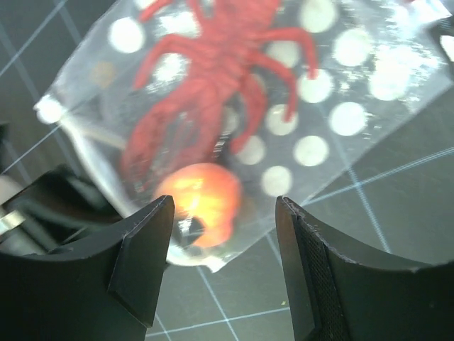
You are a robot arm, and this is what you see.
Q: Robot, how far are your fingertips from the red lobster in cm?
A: 17.5 cm
